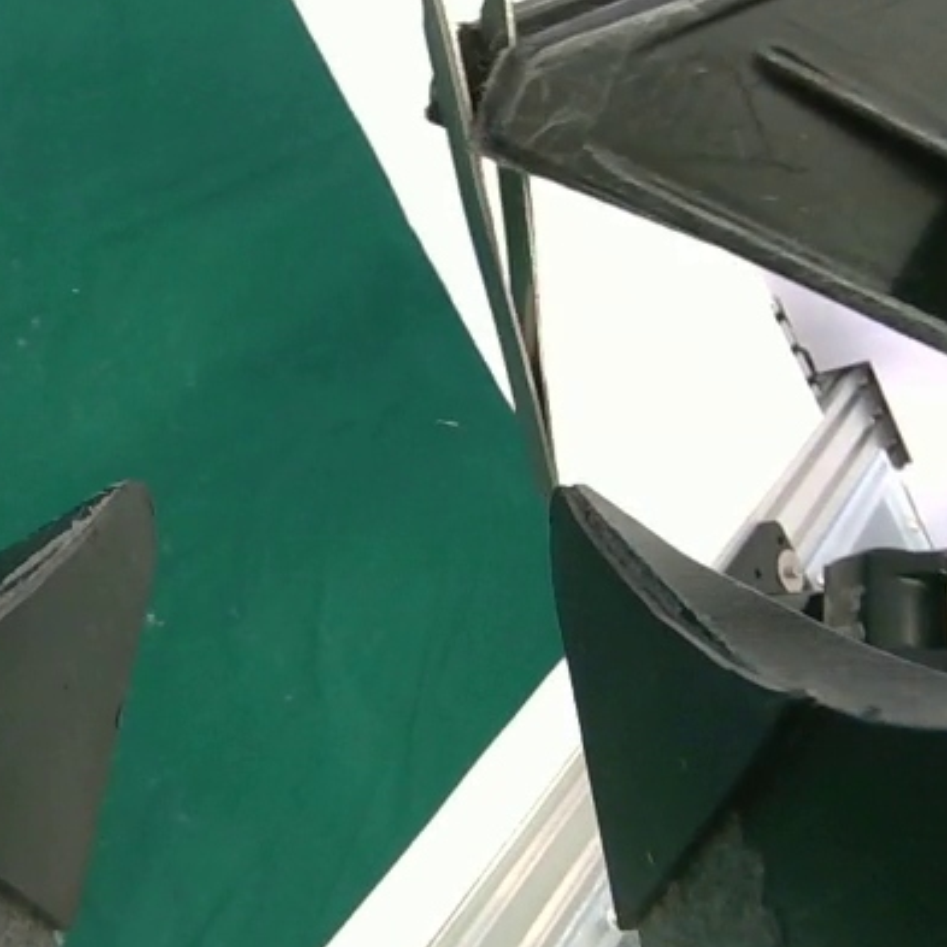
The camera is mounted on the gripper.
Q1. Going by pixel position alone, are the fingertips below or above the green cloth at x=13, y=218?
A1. below

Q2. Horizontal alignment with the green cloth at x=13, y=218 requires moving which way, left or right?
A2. left

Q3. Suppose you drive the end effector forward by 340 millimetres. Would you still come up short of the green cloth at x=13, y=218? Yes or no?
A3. no

